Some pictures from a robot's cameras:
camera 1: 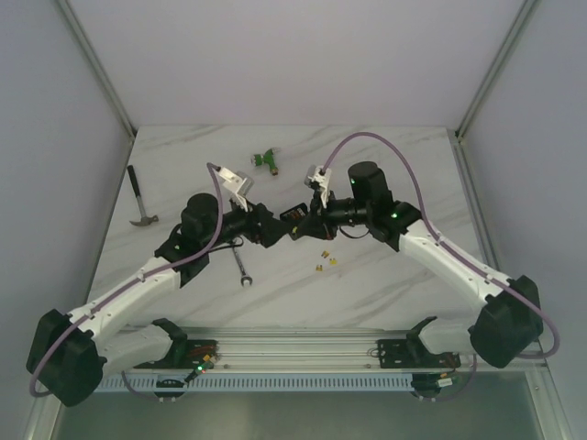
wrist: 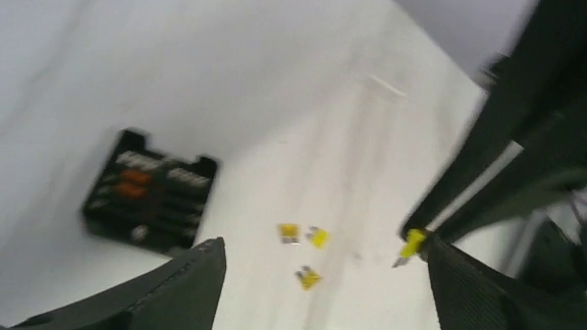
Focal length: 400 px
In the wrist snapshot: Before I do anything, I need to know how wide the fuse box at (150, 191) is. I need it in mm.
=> 84
